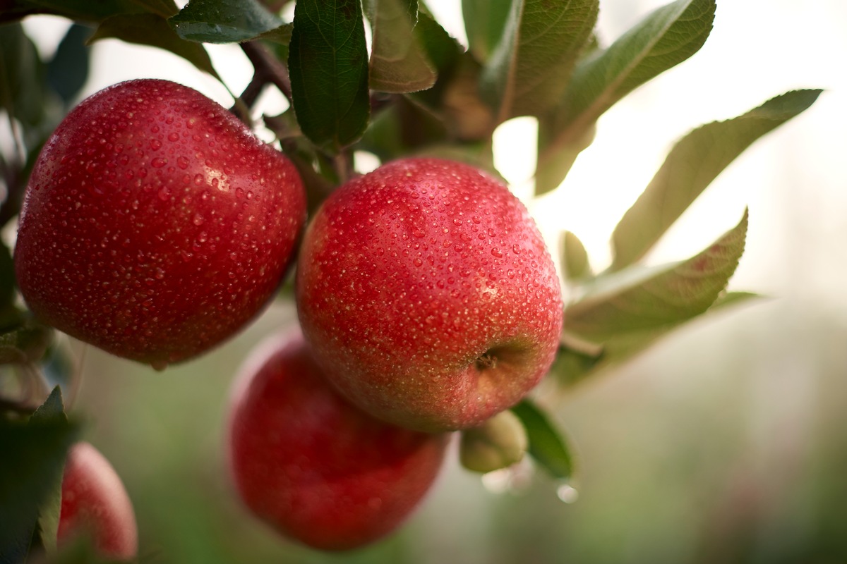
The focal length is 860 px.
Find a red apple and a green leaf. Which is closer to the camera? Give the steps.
Red apple: pixel (154, 224), depth ≈ 20.1 cm
Green leaf: pixel (696, 173), depth ≈ 25.6 cm
Depths: 20.1 < 25.6
Closer to the camera: red apple
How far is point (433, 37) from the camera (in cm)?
24.2
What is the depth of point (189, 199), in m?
0.203
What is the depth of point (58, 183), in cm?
20.3
